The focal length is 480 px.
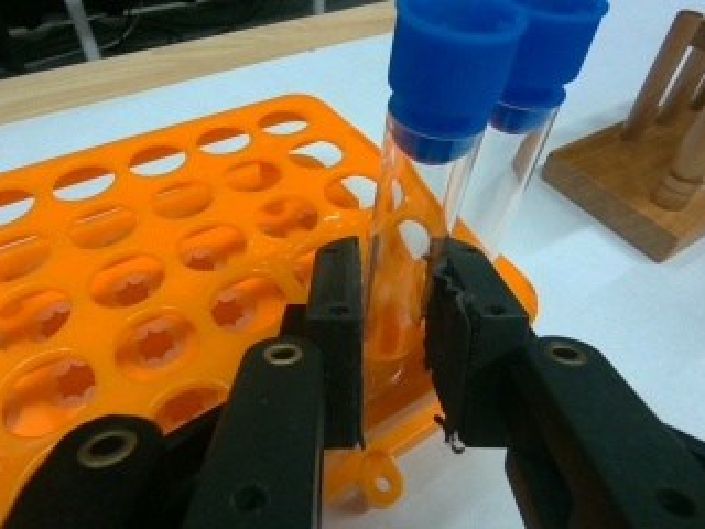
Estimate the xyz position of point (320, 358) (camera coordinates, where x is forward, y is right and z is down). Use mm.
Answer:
(69, -5, 14)

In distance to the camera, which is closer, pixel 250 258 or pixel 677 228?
pixel 250 258

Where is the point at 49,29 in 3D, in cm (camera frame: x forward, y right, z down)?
(175.0, -112.0, -86.8)

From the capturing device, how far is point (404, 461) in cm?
13.9

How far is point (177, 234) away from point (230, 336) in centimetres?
3.8

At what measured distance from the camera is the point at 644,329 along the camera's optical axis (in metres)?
0.175

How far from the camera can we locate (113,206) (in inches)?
5.42

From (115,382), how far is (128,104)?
210 mm

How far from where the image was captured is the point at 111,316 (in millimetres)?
111

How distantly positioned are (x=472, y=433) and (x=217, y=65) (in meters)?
0.330

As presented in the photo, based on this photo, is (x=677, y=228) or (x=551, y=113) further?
(x=677, y=228)

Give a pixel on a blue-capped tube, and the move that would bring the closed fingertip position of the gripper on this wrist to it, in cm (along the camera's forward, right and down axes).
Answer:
[413, 208], offset (-4.6, -0.1, -1.6)

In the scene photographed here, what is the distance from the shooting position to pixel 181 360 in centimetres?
10.7

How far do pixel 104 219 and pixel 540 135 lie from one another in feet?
0.383

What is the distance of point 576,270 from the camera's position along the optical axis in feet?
0.635

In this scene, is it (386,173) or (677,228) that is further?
(677,228)

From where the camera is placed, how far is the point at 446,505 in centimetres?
13.2

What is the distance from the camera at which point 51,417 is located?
98 millimetres
